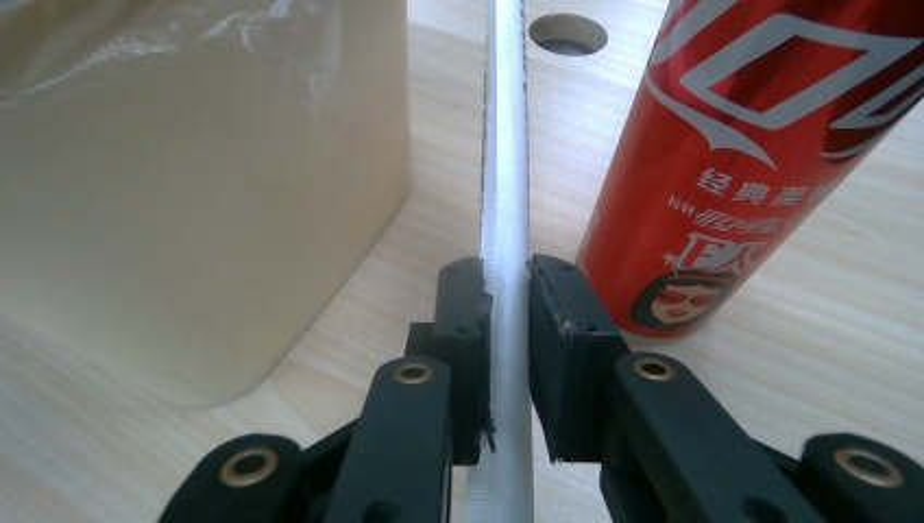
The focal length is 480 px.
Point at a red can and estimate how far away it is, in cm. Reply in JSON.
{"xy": [783, 81], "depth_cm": 8.9}
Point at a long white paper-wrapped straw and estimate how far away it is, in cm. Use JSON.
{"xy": [502, 473], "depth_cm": 7.9}
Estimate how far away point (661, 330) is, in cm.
16.7
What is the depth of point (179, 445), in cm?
15.6
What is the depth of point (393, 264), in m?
0.197
